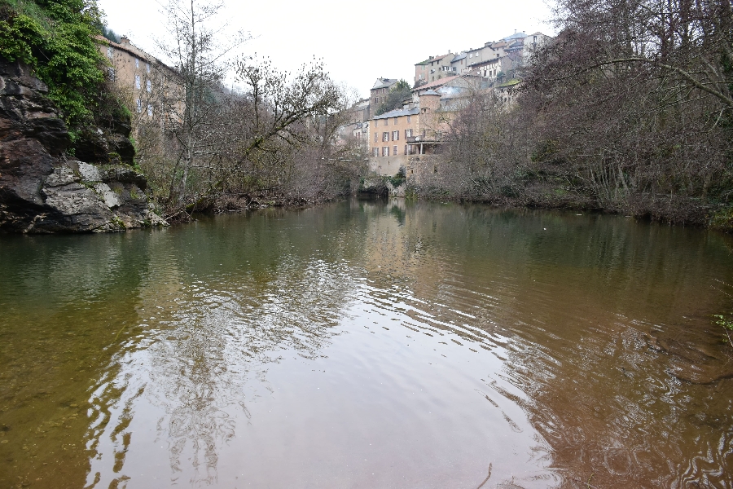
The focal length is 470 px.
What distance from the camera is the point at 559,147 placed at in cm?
2966

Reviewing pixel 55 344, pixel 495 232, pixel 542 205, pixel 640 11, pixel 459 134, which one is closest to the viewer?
pixel 55 344

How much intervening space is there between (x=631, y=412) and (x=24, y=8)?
20888 mm

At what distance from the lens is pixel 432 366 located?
5.95m

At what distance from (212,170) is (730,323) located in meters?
24.9

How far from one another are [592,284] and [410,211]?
2632 centimetres

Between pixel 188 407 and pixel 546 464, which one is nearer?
pixel 546 464

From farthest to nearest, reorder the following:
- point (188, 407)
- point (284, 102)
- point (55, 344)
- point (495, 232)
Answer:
1. point (284, 102)
2. point (495, 232)
3. point (55, 344)
4. point (188, 407)

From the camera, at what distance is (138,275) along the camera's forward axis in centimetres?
1051

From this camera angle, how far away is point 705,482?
12.4 feet

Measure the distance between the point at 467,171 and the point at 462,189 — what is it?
2.26 metres

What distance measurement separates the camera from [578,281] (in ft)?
35.0

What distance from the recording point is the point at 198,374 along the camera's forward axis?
552cm

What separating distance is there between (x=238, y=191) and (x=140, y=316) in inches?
961

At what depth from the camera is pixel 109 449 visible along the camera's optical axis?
13.2 ft

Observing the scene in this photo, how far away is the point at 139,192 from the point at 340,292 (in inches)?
563

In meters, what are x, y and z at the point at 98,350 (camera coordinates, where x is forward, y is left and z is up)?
(6.13, 3.46, -1.36)

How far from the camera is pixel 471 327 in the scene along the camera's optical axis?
295 inches

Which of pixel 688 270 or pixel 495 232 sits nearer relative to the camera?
pixel 688 270

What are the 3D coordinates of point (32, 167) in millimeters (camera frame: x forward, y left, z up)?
(16234, 11416, 2634)

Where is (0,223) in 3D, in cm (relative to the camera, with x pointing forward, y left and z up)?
(1650, 1274, 72)

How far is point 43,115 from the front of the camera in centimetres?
1627

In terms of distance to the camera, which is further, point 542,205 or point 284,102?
point 542,205
